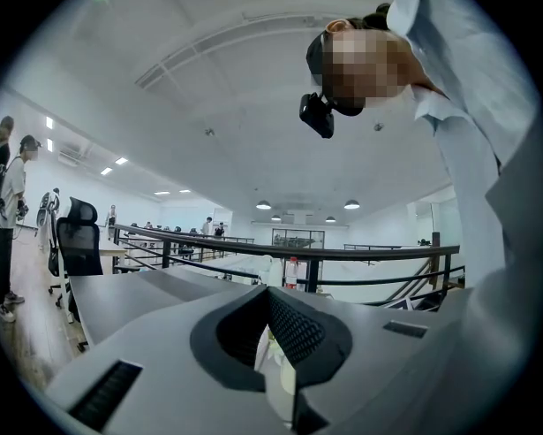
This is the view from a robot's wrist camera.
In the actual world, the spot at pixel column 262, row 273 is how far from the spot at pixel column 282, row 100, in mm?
about 2911 mm
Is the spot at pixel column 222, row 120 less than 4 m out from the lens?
yes
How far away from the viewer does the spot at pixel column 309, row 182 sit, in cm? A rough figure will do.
about 489 cm
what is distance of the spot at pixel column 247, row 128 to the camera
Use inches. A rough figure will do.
about 111 in
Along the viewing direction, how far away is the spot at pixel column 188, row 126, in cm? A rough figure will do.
about 249 cm
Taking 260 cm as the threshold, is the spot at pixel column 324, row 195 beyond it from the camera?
yes
